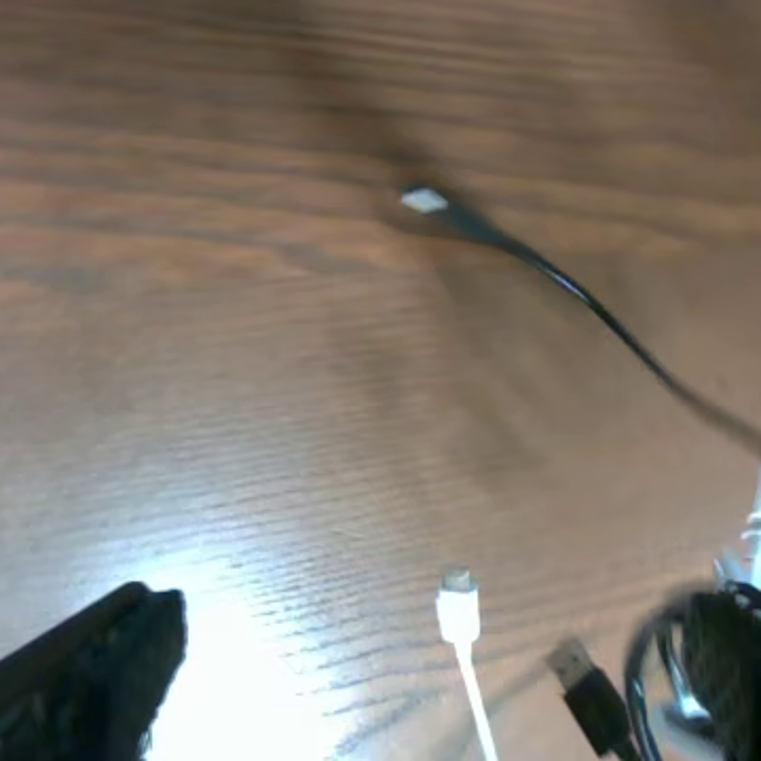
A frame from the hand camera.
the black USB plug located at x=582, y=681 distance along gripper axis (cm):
16.3
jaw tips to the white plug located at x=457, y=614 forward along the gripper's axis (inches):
6.1
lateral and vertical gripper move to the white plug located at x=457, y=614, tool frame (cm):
right 0.8; down 15.2
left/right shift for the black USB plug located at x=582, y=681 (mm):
right 69
